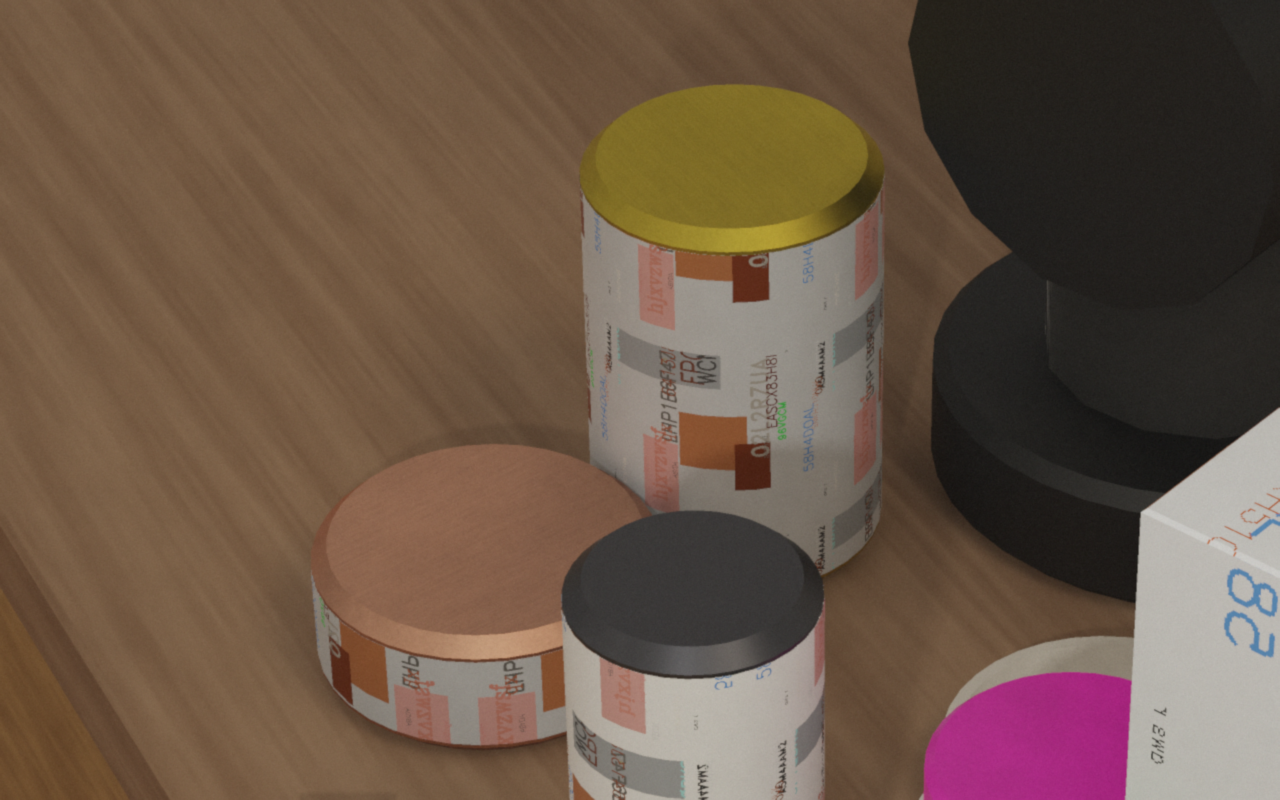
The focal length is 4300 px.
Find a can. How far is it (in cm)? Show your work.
Pixel: (739, 311)
Edges: (585, 328), (882, 332)
Size in pixels = sqrt((882 - 585)**2 + (332 - 328)**2) = 297 px
True size ~ 7.3 cm
Distance = focal length * true size / size in pixels = 4300 * 7.3 / 297 = 105.7 cm
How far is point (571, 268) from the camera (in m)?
1.200
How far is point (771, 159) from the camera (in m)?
1.037
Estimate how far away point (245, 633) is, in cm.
106.8
